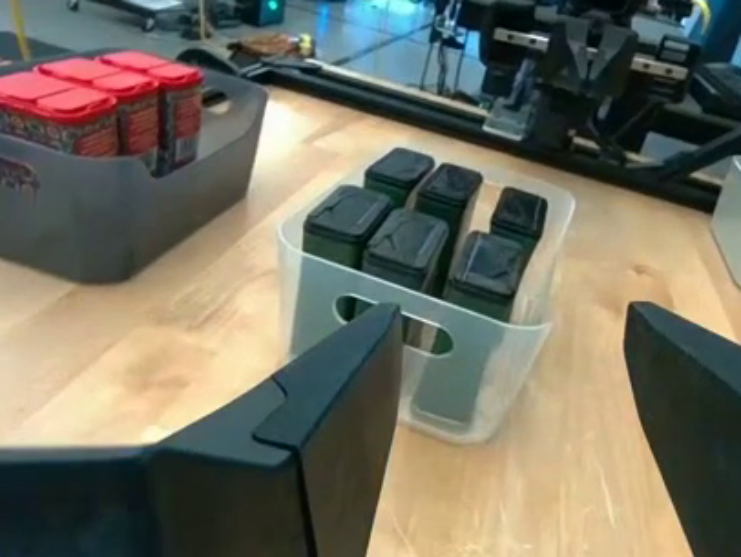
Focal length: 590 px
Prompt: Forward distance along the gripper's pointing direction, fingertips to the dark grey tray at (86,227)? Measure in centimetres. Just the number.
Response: 20.2

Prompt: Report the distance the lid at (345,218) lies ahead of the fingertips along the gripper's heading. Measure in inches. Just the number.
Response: 7.2

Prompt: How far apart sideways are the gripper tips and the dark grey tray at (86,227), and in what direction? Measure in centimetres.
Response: left 20.9

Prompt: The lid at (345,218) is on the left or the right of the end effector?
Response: left

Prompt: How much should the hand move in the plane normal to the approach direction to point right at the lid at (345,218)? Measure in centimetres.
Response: left 6.4 and down 3.7

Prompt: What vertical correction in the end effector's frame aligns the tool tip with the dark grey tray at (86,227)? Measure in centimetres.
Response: down 4.9

